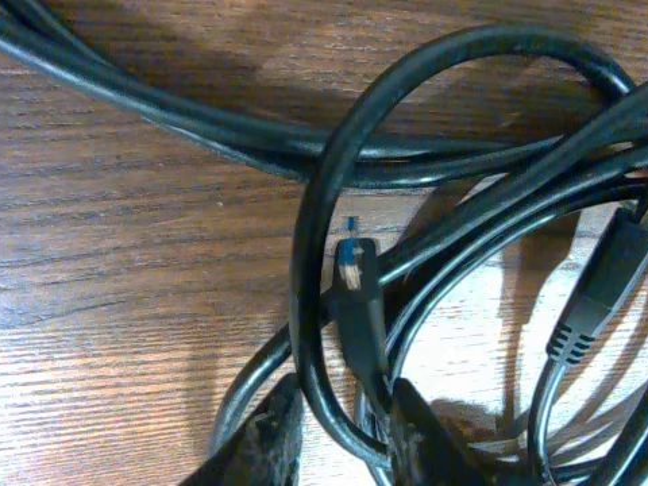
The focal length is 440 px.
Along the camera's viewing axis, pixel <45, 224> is 0.09 m out.
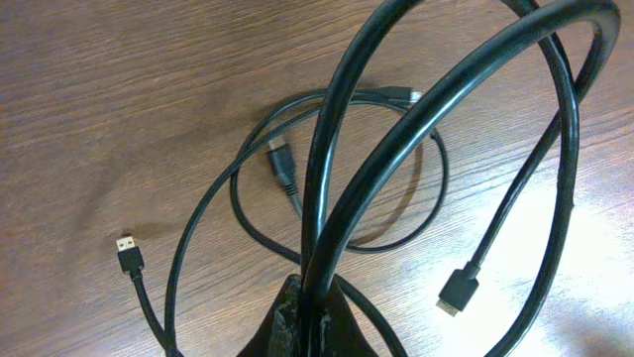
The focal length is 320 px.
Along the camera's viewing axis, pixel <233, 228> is 0.28 m out.
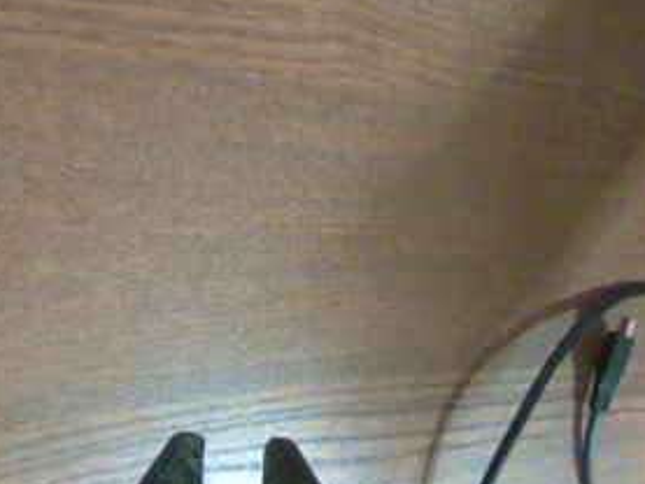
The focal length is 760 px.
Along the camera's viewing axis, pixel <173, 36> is 0.28 m out.
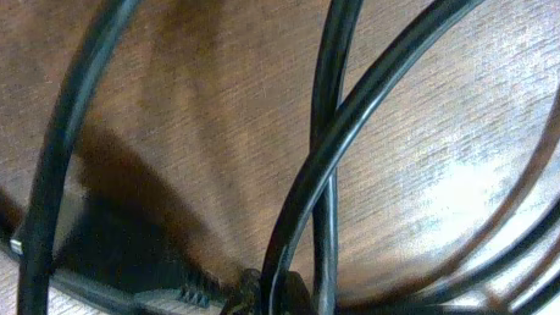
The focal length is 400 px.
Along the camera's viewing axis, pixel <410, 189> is 0.12 m out.
